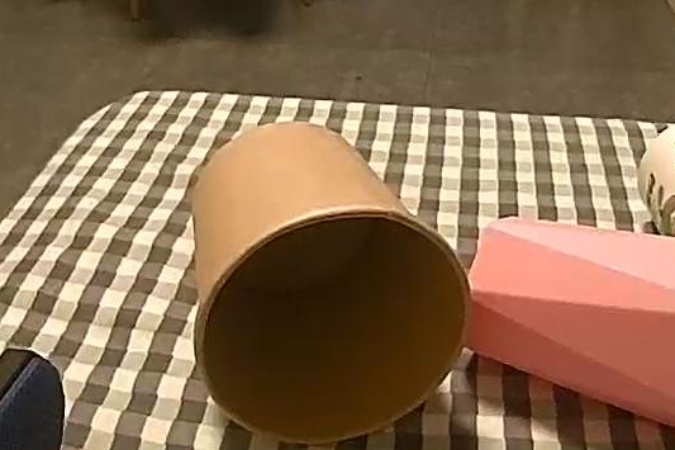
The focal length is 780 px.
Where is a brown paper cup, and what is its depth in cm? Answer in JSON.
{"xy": [333, 302], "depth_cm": 29.6}
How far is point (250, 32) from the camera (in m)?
1.880
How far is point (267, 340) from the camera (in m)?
0.275
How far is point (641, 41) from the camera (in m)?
1.889
